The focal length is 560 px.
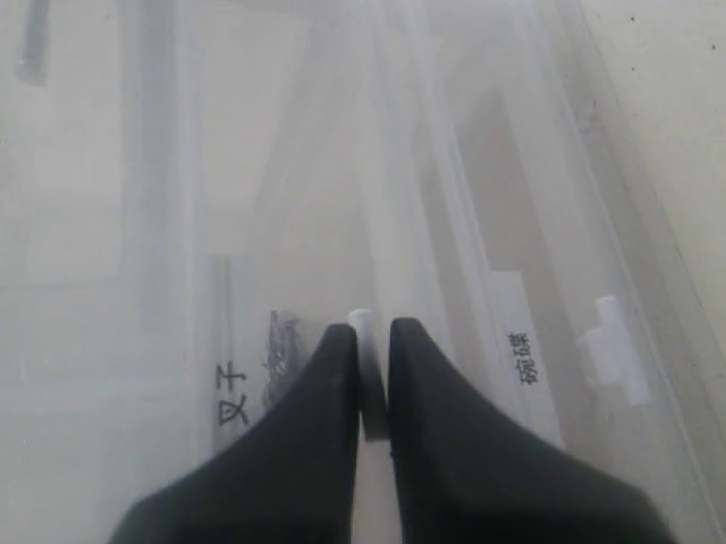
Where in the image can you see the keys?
[280, 346]

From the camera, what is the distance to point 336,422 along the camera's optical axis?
0.265ft

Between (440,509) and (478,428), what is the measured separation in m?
0.025

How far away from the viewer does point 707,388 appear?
0.168 meters

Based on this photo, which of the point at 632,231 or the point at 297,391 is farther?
the point at 632,231

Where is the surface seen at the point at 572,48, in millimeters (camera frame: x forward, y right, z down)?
(220, 83, -78)

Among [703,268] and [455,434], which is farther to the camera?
[703,268]

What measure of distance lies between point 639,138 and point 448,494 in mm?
167

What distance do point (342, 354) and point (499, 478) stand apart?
4.6 centimetres

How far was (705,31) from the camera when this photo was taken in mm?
169

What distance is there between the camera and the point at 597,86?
0.208m

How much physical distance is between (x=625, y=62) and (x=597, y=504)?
0.182 m

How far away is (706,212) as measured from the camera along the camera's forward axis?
0.167 m

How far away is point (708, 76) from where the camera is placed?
0.167 meters

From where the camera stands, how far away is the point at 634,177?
0.627 ft

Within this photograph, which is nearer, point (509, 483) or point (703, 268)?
point (509, 483)

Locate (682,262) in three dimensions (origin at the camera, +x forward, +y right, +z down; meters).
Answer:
(0.174, 0.099, 0.005)

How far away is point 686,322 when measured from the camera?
0.173m
